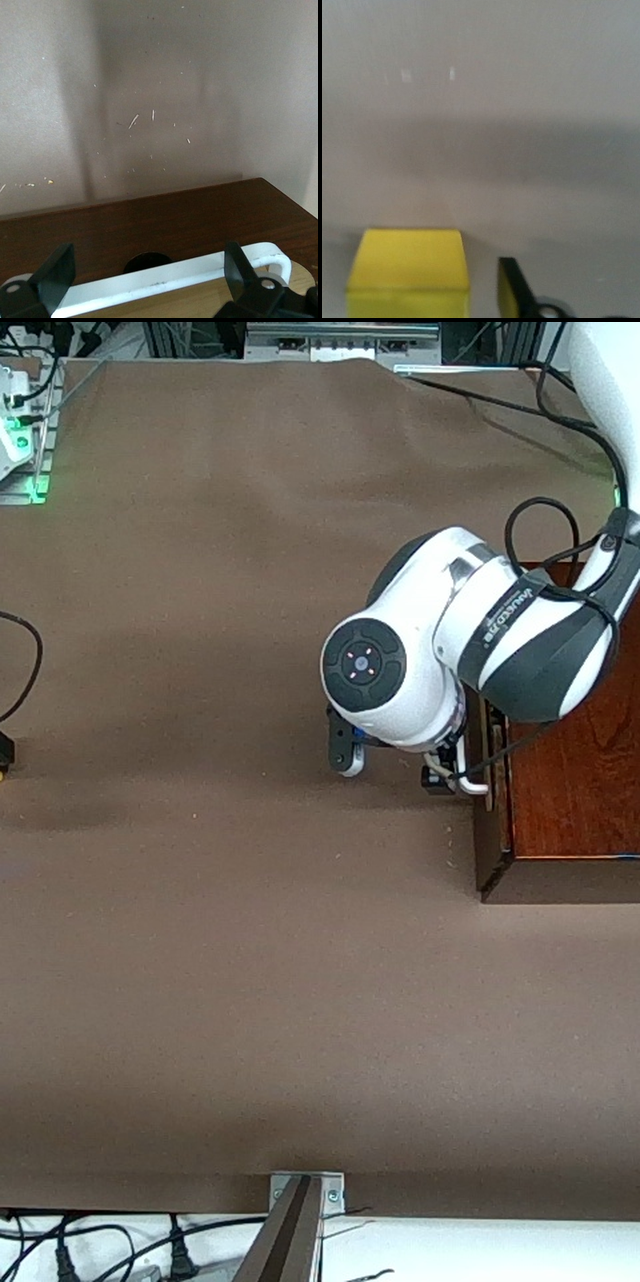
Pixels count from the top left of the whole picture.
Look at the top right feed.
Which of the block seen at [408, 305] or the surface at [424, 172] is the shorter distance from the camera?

Looks like the block seen at [408, 305].

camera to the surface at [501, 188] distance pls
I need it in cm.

18.6 cm or so.

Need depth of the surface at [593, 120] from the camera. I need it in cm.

Approximately 18.2 cm.

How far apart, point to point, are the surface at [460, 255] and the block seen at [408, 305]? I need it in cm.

Somewhere around 3.6 cm.

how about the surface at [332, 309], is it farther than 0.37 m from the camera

No

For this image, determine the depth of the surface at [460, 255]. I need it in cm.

Around 16.7 cm.

